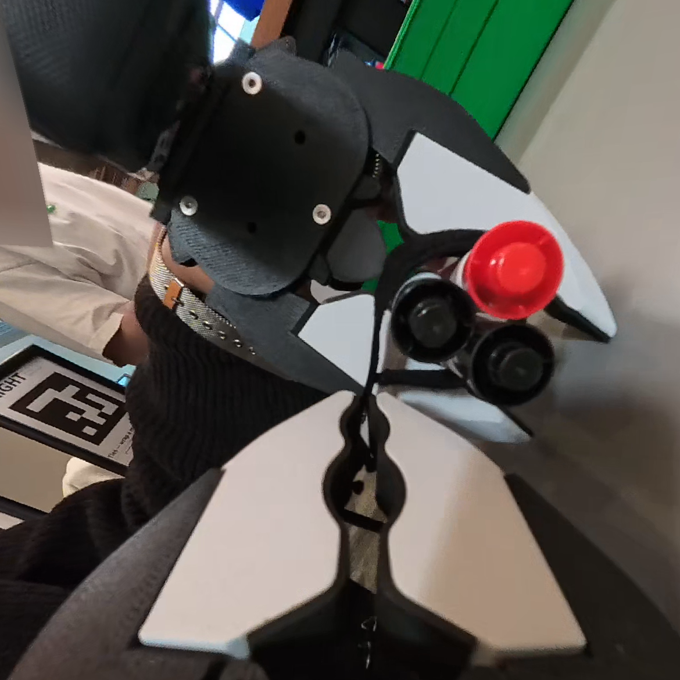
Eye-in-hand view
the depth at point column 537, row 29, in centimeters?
It's about 39.2 cm away.

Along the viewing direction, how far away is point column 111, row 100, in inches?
3.4 in, roughly.

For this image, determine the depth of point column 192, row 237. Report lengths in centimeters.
Close to 16.4 cm.

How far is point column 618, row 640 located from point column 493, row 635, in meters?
About 0.018 m apart.

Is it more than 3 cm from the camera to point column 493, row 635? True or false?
True.

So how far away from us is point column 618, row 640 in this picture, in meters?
I'd estimate 0.057 m.

